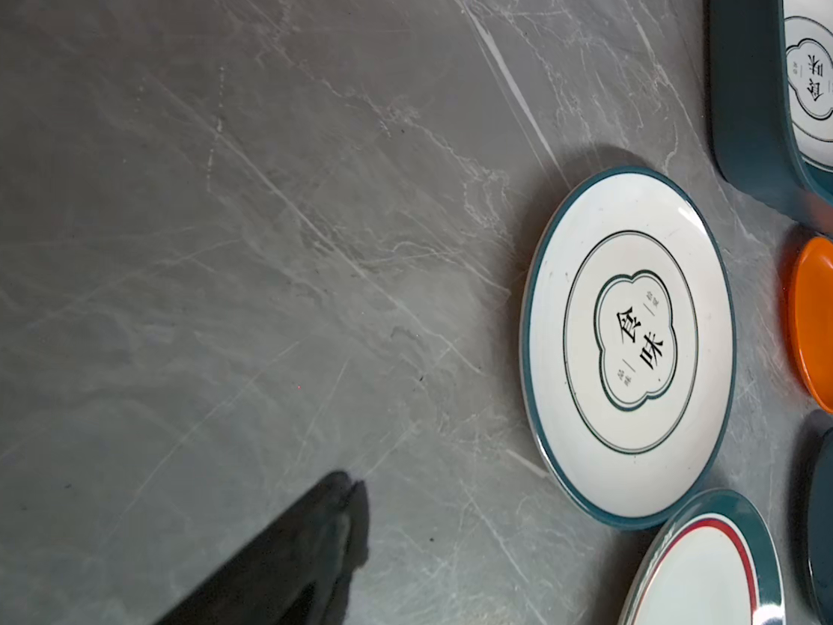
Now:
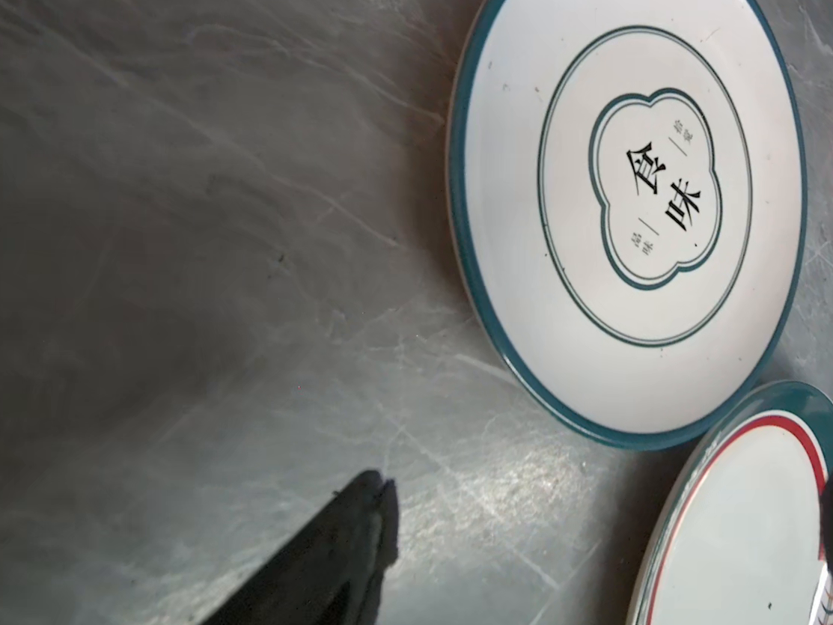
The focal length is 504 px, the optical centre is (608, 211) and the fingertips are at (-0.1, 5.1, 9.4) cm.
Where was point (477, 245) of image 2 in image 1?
[532, 373]
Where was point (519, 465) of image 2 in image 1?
[537, 537]
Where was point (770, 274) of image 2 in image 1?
[710, 404]
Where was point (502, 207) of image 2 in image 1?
[542, 349]
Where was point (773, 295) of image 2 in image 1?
[712, 420]
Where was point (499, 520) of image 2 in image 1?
[523, 578]
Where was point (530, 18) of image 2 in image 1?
[567, 231]
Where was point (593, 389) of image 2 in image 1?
[591, 478]
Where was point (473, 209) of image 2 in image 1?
[530, 351]
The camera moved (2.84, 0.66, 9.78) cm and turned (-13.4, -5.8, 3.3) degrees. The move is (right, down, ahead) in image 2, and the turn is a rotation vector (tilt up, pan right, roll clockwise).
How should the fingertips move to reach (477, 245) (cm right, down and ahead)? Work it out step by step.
Match in image 1: (532, 373)
Lens distortion: small
Without the rotation = (532, 373) rotated by (13.4, 5.8, -3.3) degrees = (592, 251)
Parallax in x = 592 - 477 = 115 px
Pixels from centre = 592 - 608 = -16 px
Depth = (focal length · move right - pixels from centre · move ahead) / parallax = (504 · 2.84 - (-16) · 9.78) / 115 = (1431.36 - (-156.48)) / 115 = 1587.84 / 115 = 13.8 cm
Right of the camera = (x - centre x) · depth / focal length = (477 - 608) · 13.8 / 504 = -3.6 cm
Down from the camera = (y - centre y) · depth / focal length = (245 - 211) · 13.8 / 504 = 0.9 cm
Offset = (right, down, depth) - fingertips = (-3.6, 0.9, 13.8) - (-0.1, 5.1, 9.4) = (-3.5, -4.2, 4.4) cm
Between the fingers? no
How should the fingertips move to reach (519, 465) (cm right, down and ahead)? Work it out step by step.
Match in image 1: (537, 537)
Lens distortion: small
Without the rotation = (537, 537) rotated by (13.4, 5.8, -3.3) degrees = (607, 390)
Parallax in x = 607 - 519 = 88 px
Pixels from centre = 607 - 608 = -1 px
Depth = (focal length · move right - pixels from centre · move ahead) / parallax = (504 · 2.84 - (-1) · 9.78) / 88 = (1431.36 - (-9.78)) / 88 = 1441.14 / 88 = 16.4 cm
Right of the camera ≈ -2.9 cm
Down from the camera ≈ 7.7 cm
Offset = (right, down, depth) - fingertips = (-2.9, 7.7, 16.4) - (-0.1, 5.1, 9.4) = (-2.8, 2.6, 7.0) cm
Between the fingers? no
